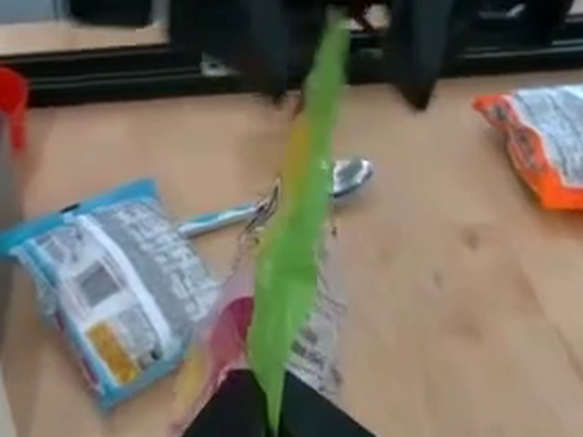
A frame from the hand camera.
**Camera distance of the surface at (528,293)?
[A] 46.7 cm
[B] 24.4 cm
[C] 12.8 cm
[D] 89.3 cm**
A

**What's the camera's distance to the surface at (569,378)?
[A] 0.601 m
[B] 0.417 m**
B

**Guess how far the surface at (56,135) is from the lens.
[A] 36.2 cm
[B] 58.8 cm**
B

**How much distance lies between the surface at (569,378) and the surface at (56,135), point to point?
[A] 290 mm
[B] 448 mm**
B

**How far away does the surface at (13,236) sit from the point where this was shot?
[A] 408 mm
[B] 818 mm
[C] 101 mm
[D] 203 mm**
A

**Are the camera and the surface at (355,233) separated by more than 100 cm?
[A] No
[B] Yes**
A

